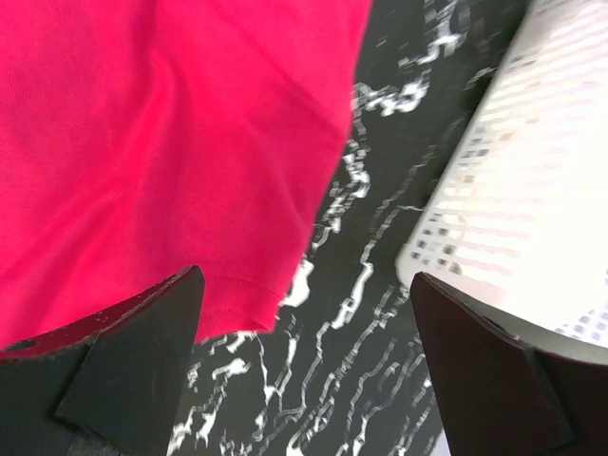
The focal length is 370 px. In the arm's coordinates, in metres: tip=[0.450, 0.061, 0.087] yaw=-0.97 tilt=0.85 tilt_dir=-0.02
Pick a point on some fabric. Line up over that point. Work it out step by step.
Fabric: at (174, 130)
Spot straight below the gripper: (244, 250)
Offset right in the image ≈ -0.030 m
Offset up in the image ≈ 0.061 m
Image right, in the arm's axes = (cos(yaw), sin(yaw)) = (cos(-0.97), sin(-0.97)) = (0.565, -0.825)
Image up, in the arm's axes = (-sin(yaw), cos(yaw)) = (0.825, 0.565)
Move = offset right × image right + offset up × image up = -0.030 × (0.565, -0.825) + 0.061 × (0.825, 0.565) = (0.033, 0.059) m
Goal = tip + move = (0.450, 0.061) + (0.033, 0.059) = (0.483, 0.120) m
Length of the move = √(0.033² + 0.059²) = 0.068 m
Lined up to begin with (within 0.02 m)? 0.068 ≥ 0.02, so no
